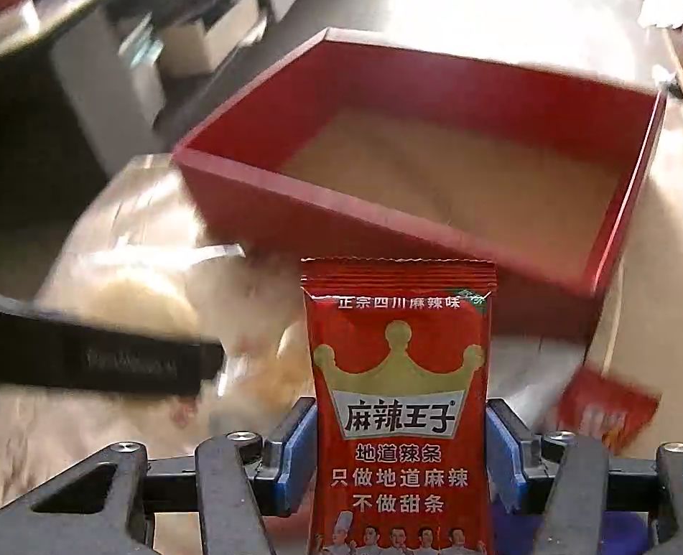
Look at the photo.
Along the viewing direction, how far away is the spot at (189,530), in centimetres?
Depth: 24 cm.
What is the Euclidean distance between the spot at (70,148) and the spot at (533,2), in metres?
approx 1.15 m
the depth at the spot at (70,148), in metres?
Maybe 0.56 m.
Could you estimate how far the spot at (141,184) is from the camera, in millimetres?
It's 429 mm away.
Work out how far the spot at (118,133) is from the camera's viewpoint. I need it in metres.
That's 0.60 m.
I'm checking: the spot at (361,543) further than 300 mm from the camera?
nope
